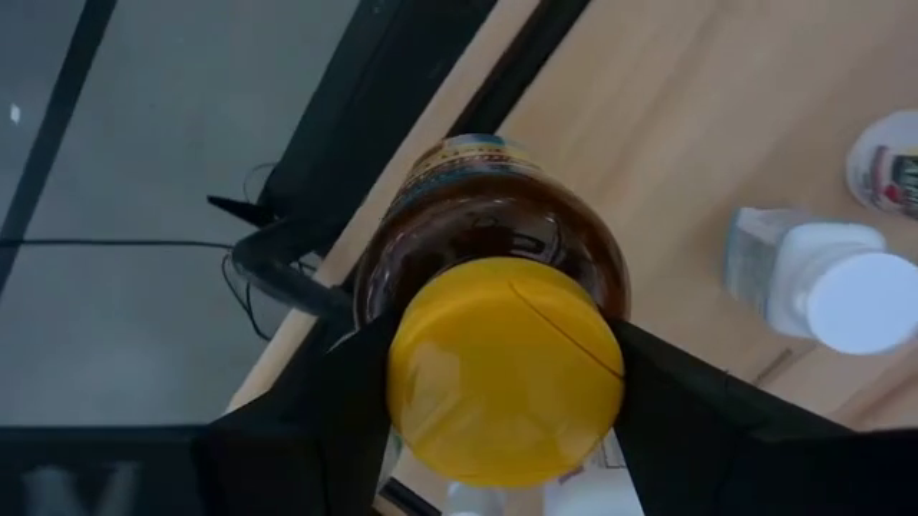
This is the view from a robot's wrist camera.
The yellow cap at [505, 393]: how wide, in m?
Probably around 0.044 metres.
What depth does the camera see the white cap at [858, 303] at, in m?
It's about 0.163 metres away.
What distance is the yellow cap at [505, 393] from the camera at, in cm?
I'd estimate 8.5 centimetres.
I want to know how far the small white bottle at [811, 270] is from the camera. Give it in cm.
17.4 centimetres from the camera.
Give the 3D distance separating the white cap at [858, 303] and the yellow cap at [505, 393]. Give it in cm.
About 15.5 centimetres.
